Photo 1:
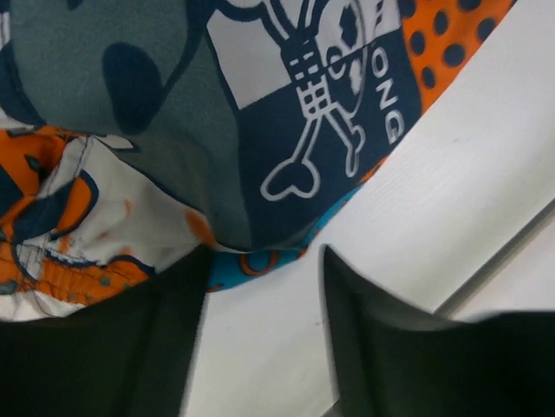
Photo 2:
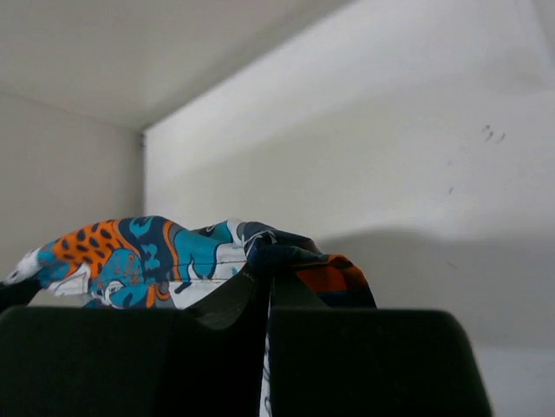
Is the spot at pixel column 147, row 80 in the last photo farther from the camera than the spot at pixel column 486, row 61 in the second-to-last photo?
Yes.
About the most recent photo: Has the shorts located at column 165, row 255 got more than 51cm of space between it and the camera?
No.
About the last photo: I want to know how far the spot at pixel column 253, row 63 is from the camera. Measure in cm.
70.0cm.
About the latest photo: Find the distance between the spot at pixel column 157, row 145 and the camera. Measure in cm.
89.7cm.
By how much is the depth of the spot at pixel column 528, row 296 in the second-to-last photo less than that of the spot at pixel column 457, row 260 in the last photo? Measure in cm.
9.9cm.
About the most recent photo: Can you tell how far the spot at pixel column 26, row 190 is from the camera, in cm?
76.2cm.
